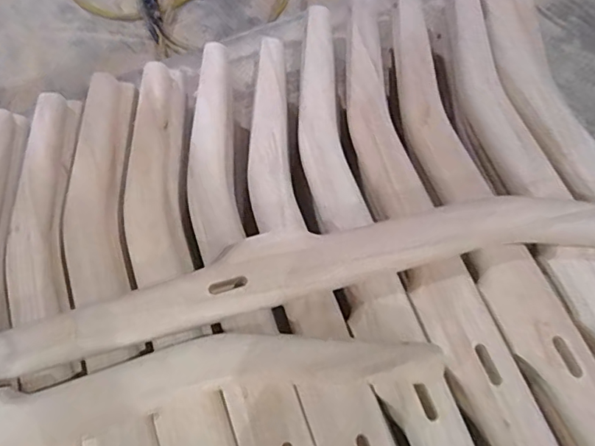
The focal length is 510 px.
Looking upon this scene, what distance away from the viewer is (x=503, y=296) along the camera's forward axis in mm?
496

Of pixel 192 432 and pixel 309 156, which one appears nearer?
pixel 192 432

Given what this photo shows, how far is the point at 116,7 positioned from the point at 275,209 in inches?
24.38

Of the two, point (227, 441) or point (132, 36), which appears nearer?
point (227, 441)

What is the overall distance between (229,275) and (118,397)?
0.441 ft

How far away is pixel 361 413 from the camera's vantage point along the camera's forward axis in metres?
0.46

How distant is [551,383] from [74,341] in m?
0.40

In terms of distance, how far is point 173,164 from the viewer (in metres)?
0.54

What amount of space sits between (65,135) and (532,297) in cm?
50.1

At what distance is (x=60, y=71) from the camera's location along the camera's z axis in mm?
855

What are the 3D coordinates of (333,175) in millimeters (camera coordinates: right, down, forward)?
(33, -49, 518)

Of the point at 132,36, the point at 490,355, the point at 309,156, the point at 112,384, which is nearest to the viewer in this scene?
the point at 112,384

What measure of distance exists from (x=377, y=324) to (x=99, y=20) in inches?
29.15

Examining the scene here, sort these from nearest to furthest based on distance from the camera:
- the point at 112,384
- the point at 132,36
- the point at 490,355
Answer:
the point at 112,384 → the point at 490,355 → the point at 132,36

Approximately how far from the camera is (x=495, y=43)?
23.13 inches

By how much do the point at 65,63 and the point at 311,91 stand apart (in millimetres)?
549

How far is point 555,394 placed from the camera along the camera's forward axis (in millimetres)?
477

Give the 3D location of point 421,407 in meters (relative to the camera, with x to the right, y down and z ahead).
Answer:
(0.099, 0.150, 0.458)

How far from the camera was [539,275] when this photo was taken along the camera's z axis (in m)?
0.51

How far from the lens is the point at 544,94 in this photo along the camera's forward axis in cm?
56.6

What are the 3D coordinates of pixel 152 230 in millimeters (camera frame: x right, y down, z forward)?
(-146, 7, 502)

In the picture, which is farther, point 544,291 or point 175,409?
point 544,291

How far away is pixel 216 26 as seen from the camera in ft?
2.88
